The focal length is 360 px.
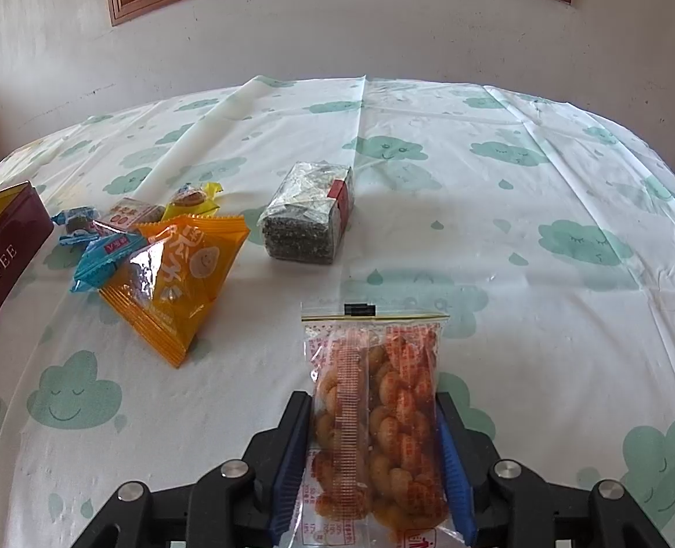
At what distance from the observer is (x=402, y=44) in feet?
3.05

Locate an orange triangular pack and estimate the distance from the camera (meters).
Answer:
[183,278], 0.153 meters

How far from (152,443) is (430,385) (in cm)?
11.1

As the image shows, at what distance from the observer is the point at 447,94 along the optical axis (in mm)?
402

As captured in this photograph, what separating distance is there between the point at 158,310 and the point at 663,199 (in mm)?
419

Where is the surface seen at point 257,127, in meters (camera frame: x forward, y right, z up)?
(0.335, -0.082, 0.149)

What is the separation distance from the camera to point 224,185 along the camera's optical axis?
252mm

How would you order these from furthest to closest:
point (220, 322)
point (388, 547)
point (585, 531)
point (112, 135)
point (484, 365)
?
1. point (112, 135)
2. point (220, 322)
3. point (484, 365)
4. point (388, 547)
5. point (585, 531)

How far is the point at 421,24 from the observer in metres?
0.87

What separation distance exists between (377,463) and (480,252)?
129mm

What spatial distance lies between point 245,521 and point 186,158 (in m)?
0.31

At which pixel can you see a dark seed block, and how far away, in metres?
[310,214], 0.170 metres

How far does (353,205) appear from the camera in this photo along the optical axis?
0.22 meters

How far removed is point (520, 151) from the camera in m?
0.28

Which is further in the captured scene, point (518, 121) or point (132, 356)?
point (518, 121)

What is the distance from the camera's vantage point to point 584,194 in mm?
230

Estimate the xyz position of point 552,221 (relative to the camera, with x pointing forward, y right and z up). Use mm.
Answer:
(204, 141, 38)

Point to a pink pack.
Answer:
[133,209]

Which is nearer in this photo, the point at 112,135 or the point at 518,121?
the point at 518,121

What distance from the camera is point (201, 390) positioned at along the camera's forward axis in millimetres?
135

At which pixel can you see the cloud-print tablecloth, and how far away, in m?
(548, 231), 0.197 m
